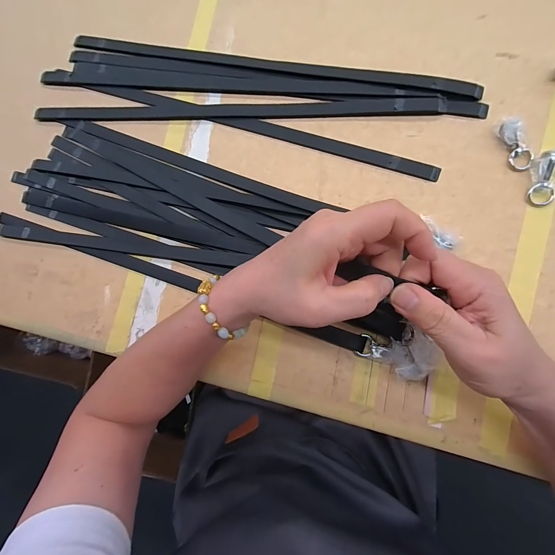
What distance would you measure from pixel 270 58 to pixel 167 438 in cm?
82.2

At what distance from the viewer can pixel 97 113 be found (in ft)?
1.269

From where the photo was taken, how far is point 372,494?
35.1 centimetres

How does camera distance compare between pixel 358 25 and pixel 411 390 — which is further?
pixel 358 25

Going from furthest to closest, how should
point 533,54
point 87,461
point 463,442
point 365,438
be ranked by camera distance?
point 365,438 → point 533,54 → point 463,442 → point 87,461

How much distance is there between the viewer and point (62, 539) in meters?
0.194

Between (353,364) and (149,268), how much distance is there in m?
0.256

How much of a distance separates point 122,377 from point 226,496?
20.6 centimetres

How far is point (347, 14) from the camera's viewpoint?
0.348 metres

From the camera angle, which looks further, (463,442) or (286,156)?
(286,156)

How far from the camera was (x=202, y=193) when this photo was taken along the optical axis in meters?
0.343

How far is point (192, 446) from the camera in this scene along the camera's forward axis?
504 millimetres

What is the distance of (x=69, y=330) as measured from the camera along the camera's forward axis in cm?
36.5

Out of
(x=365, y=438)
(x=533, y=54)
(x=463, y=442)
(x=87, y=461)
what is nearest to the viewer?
(x=87, y=461)

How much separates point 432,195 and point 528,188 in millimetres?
87

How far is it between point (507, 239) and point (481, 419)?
0.576 feet

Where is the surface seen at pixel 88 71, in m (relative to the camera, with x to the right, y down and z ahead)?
(-0.255, -0.279, 0.400)

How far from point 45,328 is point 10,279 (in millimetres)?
82

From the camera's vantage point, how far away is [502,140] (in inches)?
12.06

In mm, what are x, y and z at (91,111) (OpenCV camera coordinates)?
(-243, -217, 388)

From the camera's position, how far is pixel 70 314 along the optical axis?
0.366 m

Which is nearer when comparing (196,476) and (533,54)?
(533,54)

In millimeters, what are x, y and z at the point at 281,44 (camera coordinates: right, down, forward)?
(5, -280, 357)
